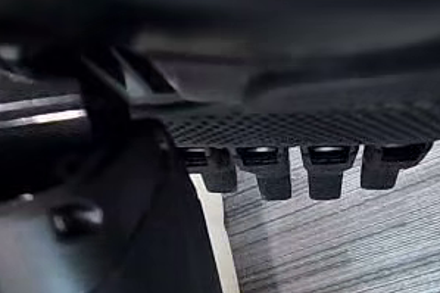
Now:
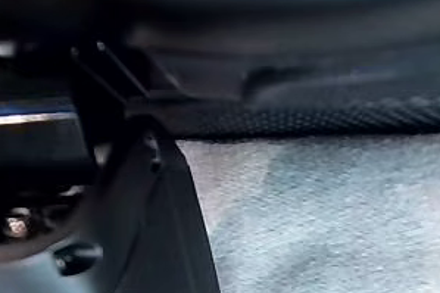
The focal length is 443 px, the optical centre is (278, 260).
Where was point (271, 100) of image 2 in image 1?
on the gripper
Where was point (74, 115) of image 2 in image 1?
on the gripper
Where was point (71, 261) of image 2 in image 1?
on the gripper
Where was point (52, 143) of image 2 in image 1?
on the gripper
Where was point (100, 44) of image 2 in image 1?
on the gripper
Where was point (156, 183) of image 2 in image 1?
on the gripper
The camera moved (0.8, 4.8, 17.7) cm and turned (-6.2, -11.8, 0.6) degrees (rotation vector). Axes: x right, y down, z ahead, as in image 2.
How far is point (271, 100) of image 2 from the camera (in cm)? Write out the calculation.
In image 1: it moves with the camera, so can't triangulate
Depth ≈ 5.5 cm
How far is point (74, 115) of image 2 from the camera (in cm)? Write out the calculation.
In image 1: it moves with the camera, so can't triangulate
Depth ≈ 4.7 cm
